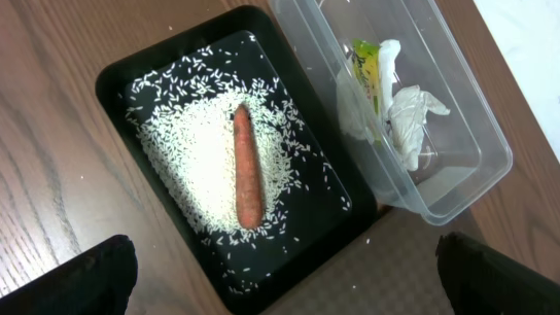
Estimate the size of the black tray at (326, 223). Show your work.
Physical size: about 28.2 cm
Edges: (172, 38), (313, 269)
Size in the image = sqrt((313 - 172)^2 + (269 - 38)^2) = 271 px
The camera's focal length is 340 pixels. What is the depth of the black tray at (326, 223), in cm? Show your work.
Distance = focal length * physical size / size in the image = 340 * 28.2 / 271 = 35.4 cm
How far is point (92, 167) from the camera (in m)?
0.327
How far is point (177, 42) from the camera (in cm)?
33.5
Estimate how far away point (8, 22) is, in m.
0.322
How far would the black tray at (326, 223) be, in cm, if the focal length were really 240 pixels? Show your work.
Distance = focal length * physical size / size in the image = 240 * 28.2 / 271 = 25.0 cm
